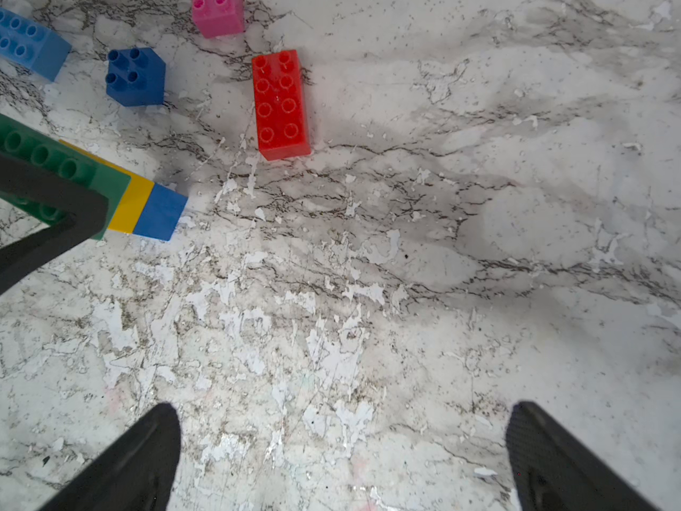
**Question:** Relative to the gripper, is the light blue brick at (2, 32) on the right or the left in this photo?
**Answer:** Left

**Question:** Where is the light blue brick at (2, 32) vertically in the frame compared to the green brick at (20, 141), up or down?
**Answer:** Up

**Question:** Does sliding the light blue brick at (2, 32) across to the green brick at (20, 141) bring it closer to the camera or take it farther from the camera?
**Answer:** Closer

**Question:** Is the green brick at (20, 141) farther left than the robot hand? True or false?
**Answer:** True

